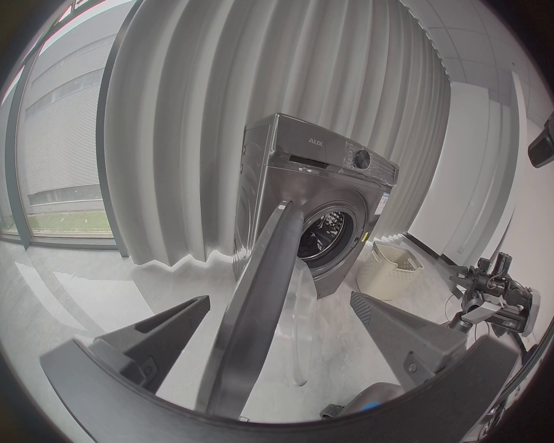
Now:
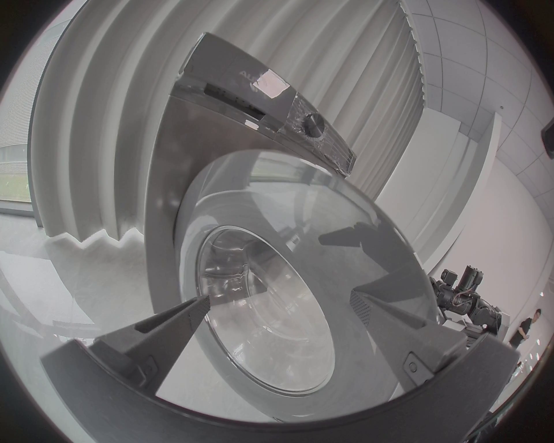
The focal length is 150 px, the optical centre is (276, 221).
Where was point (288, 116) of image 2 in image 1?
[344, 160]
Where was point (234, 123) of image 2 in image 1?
[310, 175]
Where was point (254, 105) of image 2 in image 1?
[322, 160]
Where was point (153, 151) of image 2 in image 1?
[261, 203]
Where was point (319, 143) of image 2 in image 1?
[368, 170]
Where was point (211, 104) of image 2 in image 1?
[295, 167]
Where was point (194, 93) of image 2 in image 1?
[283, 162]
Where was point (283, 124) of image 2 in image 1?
[341, 167]
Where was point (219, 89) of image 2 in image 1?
[298, 157]
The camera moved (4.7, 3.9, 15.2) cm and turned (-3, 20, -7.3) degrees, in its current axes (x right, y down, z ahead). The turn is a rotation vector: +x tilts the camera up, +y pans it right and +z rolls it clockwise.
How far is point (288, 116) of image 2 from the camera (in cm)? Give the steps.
Match in image 1: (344, 160)
Lens distortion: too large to triangulate
Estimated depth ≈ 27.2 cm
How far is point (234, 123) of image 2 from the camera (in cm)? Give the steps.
Match in image 1: (310, 175)
Lens distortion: too large to triangulate
Estimated depth ≈ 23.5 cm
